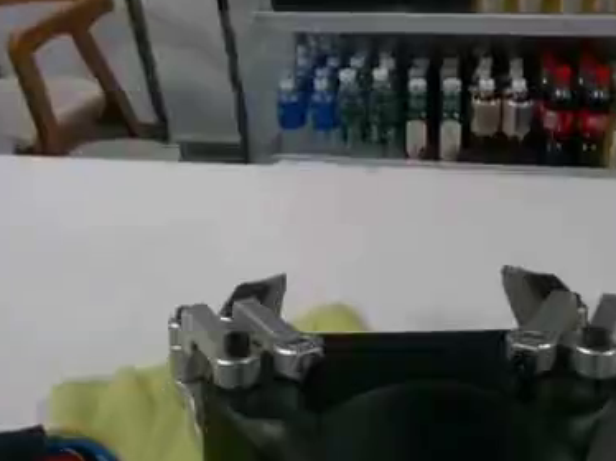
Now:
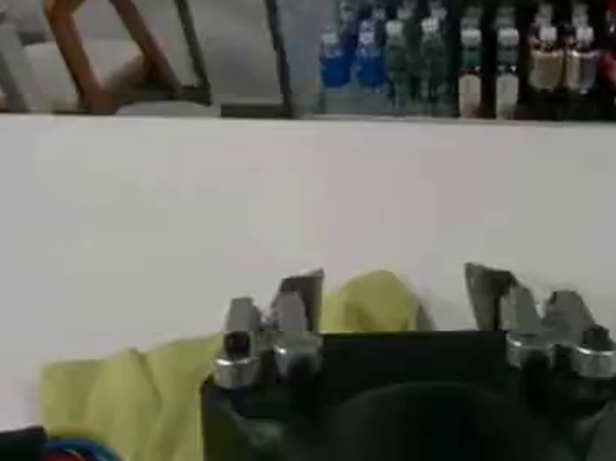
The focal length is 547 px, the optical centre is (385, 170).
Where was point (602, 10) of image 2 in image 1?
[536, 64]
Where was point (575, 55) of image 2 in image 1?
[511, 104]
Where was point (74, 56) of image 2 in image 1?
[36, 94]
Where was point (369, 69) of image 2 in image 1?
[324, 113]
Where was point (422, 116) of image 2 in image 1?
[373, 157]
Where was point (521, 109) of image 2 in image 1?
[463, 152]
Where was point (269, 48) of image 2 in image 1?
[227, 87]
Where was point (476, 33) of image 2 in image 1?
[422, 83]
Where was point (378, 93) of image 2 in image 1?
[331, 134]
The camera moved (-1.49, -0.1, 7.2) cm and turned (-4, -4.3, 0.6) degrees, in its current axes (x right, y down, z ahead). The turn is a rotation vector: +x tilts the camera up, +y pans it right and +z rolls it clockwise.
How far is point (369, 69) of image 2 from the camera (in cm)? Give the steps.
Same point in image 1: (324, 113)
Lens distortion: small
Without the rotation = (324, 113) rotated by (4, 4.3, -0.6) degrees = (364, 75)
Shift in y = 75 − 69 = 6 px, too small to triangulate
Depth by eye ≈ 114.1 cm
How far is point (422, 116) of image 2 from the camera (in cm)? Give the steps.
Same point in image 1: (373, 157)
Lens distortion: small
Without the rotation = (373, 157) rotated by (4, 4.3, -0.6) degrees = (414, 119)
Shift in x = 414 − 422 = -8 px, too small to triangulate
Depth by eye ≈ 118.1 cm
